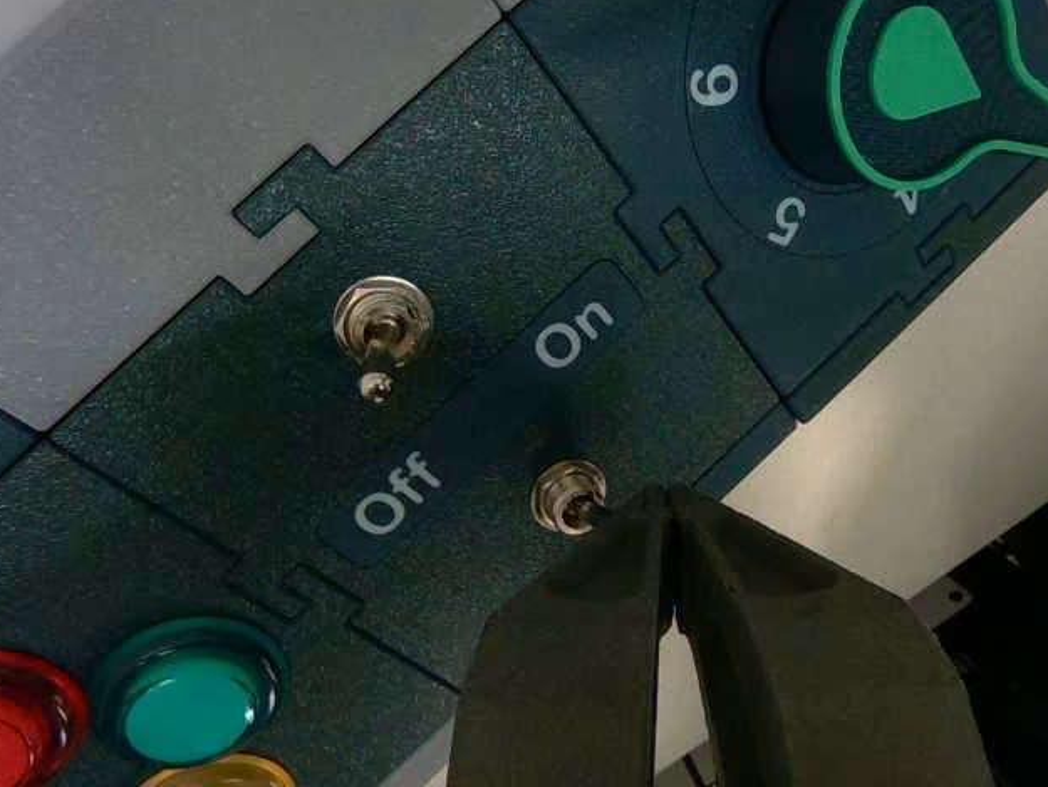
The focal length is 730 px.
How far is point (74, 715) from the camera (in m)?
0.130
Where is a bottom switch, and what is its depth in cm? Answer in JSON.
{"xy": [570, 497], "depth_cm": 15.4}
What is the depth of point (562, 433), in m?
0.153
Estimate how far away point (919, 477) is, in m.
0.334
